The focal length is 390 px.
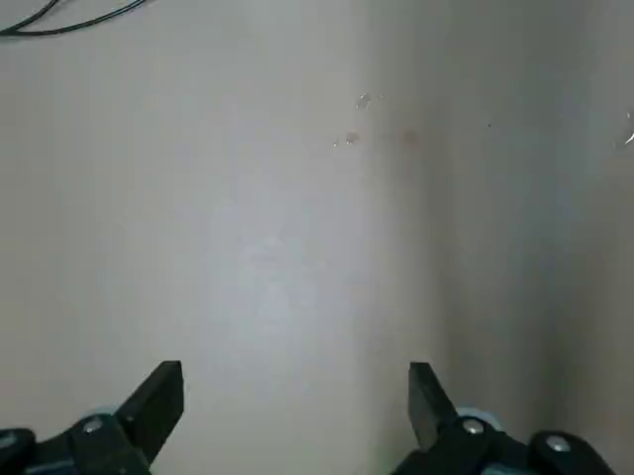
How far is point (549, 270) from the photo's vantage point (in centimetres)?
56.6

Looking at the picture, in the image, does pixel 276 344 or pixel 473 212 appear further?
pixel 276 344

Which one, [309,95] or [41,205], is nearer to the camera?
[309,95]

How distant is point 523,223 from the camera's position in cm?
55.5

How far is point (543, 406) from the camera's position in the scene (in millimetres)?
607

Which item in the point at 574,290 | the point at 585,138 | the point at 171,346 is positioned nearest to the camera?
the point at 585,138

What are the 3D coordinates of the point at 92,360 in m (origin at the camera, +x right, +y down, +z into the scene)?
(-0.379, 0.198, 0.639)

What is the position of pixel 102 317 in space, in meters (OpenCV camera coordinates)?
(-0.352, 0.121, 0.622)

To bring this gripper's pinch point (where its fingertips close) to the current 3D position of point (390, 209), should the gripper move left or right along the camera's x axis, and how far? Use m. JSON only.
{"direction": "right", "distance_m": 0.113}

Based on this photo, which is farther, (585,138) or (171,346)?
(171,346)

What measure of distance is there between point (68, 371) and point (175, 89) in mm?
500

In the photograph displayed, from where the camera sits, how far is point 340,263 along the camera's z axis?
58.2cm

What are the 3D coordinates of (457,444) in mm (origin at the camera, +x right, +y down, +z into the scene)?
(33, 48, 90)

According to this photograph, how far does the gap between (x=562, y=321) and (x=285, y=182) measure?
1.531 ft

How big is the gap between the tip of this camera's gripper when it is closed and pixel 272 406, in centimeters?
53.1

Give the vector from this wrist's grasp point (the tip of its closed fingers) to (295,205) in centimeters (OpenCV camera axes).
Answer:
(-2.6, -10.6, 41.3)

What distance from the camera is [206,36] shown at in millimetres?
529

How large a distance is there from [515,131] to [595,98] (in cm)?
11.1

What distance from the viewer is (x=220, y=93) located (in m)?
0.543

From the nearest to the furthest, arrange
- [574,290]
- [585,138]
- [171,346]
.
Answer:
[585,138], [574,290], [171,346]

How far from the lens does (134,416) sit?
0.350 ft

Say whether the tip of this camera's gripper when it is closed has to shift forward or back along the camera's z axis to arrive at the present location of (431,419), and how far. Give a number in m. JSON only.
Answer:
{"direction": "back", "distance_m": 0.047}

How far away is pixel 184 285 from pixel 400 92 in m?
0.431

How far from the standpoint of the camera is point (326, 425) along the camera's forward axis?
25.04 inches

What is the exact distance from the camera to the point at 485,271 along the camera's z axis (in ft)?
1.876

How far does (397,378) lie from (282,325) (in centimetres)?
20.3

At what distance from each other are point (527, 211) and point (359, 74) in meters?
0.309
